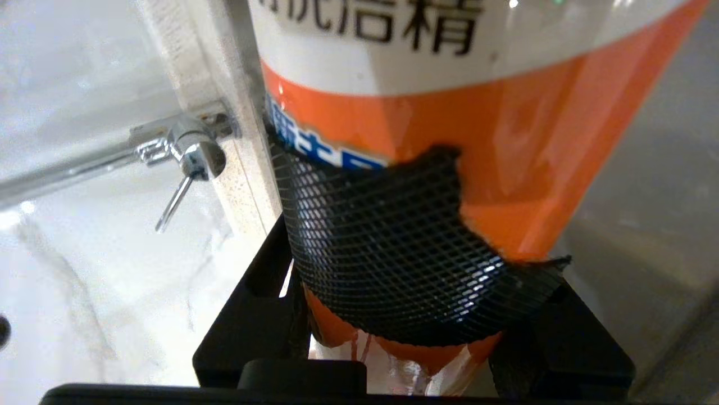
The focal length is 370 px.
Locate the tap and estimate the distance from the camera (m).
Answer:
[191,152], 0.369 m

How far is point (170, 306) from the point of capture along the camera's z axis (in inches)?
23.02

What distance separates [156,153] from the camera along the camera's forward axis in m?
0.39

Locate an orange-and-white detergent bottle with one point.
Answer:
[449,113]

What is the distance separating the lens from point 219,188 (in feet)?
1.74

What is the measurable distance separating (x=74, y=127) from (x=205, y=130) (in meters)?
0.15

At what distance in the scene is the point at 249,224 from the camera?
0.59m

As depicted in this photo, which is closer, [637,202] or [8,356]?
[637,202]

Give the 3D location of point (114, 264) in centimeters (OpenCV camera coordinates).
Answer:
(-34.1, 8.1, 50.0)

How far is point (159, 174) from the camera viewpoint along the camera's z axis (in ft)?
1.55

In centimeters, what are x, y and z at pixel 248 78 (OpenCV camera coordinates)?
(-11.6, -13.3, 37.8)

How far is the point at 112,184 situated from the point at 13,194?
10.6 cm

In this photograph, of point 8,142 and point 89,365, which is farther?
point 89,365

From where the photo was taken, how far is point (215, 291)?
62.2 centimetres

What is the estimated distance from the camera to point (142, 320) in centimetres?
56.8

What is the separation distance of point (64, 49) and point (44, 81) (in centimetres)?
3.9

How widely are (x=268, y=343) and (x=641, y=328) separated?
40.6 cm

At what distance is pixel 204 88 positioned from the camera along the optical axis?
0.44 m

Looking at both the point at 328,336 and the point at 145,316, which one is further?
the point at 145,316
